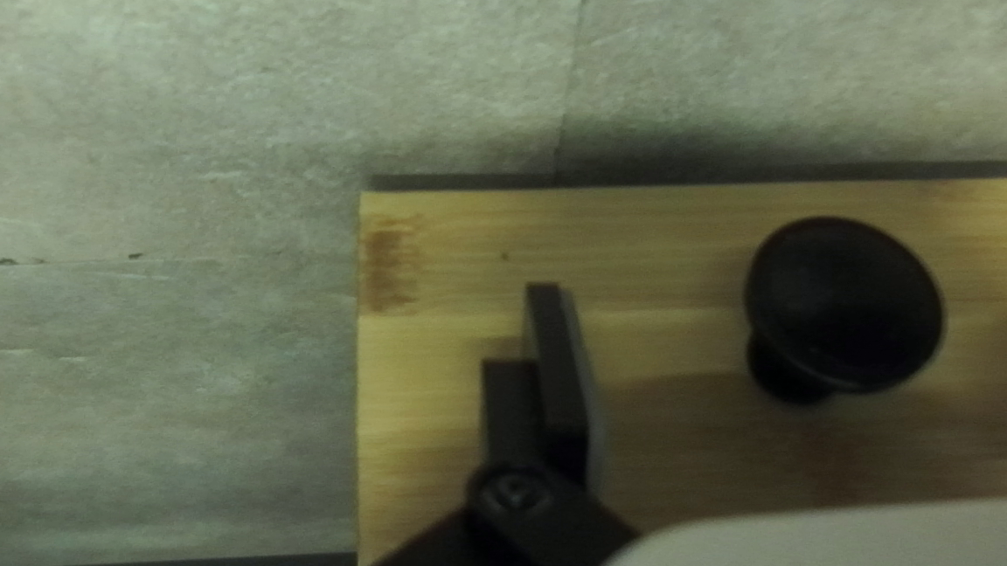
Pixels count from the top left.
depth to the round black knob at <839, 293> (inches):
6.2
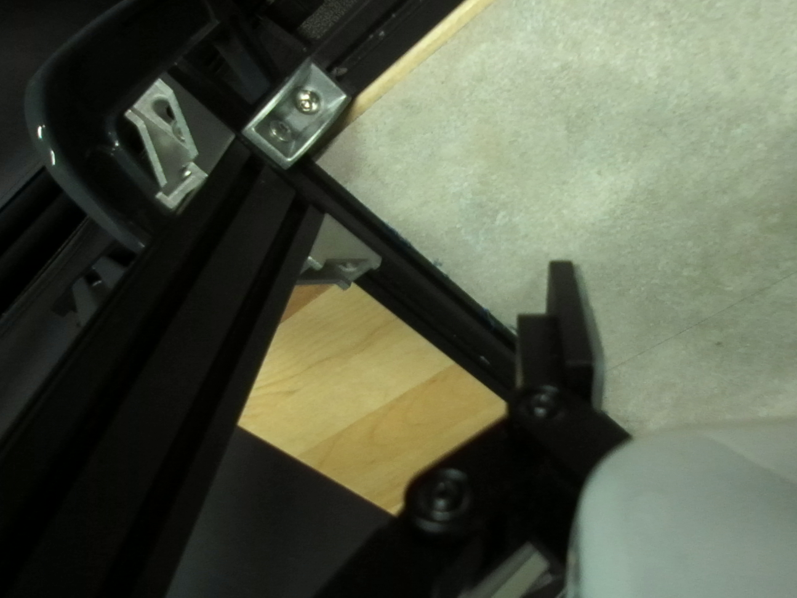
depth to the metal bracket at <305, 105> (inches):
9.0
